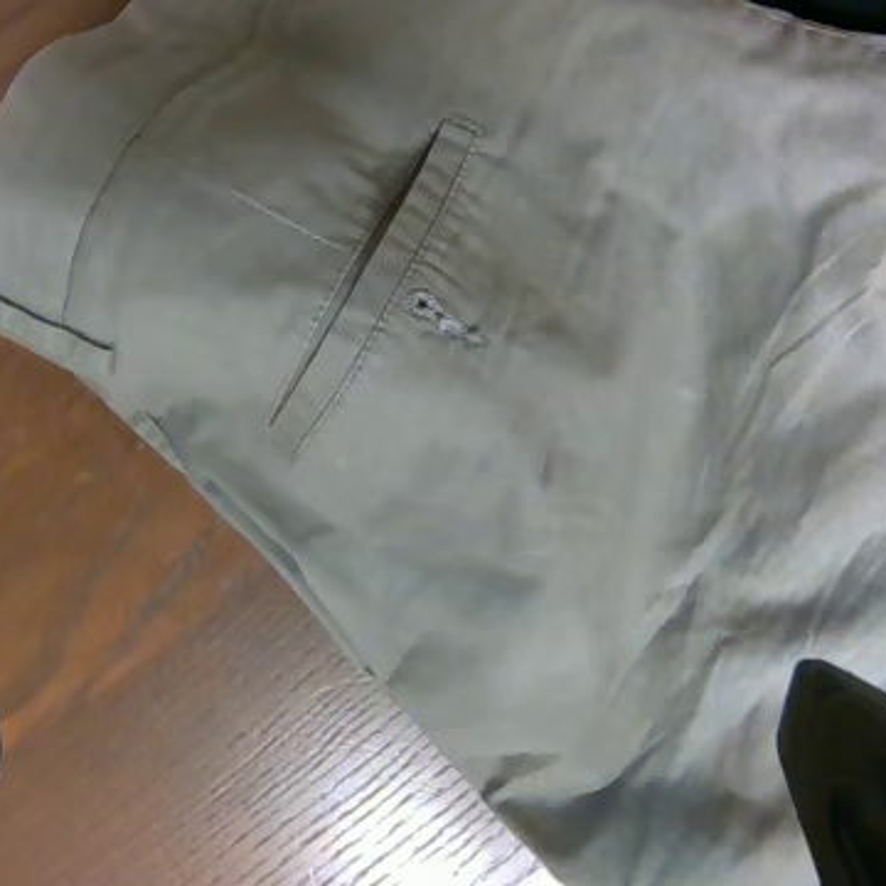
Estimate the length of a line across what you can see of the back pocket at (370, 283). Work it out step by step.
True size ≈ 10.7 cm
Edges: (281, 441), (463, 122)
Size in pixels = √((463 − 281)² + (441 − 122)²) = 367 px
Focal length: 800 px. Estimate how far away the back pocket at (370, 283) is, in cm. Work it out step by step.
Depth = focal length × true size ÷ size in pixels = 800 × 10.7 ÷ 367 = 23.3 cm
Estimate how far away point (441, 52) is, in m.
0.232
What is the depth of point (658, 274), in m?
0.230
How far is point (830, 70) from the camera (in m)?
0.218
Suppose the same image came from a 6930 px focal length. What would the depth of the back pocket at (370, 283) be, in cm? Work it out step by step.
Depth = focal length × true size ÷ size in pixels = 6930 × 10.7 ÷ 367 = 202.0 cm
